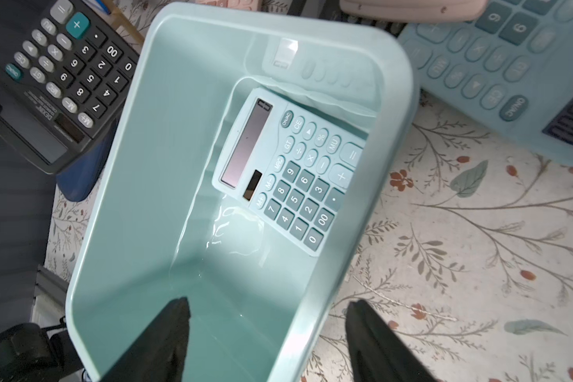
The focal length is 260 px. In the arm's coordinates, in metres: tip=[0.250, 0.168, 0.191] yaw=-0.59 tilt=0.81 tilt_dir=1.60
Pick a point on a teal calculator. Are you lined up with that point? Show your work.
Teal calculator: at (291, 169)
Spot straight below the gripper: (313, 288)
Offset right in the image ≈ -0.072 m
Offset up in the image ≈ 0.075 m
Image right, in the arm's axes = (cos(yaw), sin(yaw)) = (cos(-0.59), sin(-0.59)) = (0.831, -0.556)
Image up, in the arm's axes = (-sin(yaw), cos(yaw)) = (0.556, 0.831)
Move = offset right · image right + offset up · image up = -0.072 · (0.831, -0.556) + 0.075 · (0.556, 0.831) = (-0.018, 0.102) m
New position = tip + move = (0.250, 0.168) + (-0.018, 0.102) = (0.232, 0.270) m
Length of the move = √((-0.018)² + 0.102²) = 0.104 m
Lined up (within 0.02 m)? 0.104 ≥ 0.02, so no
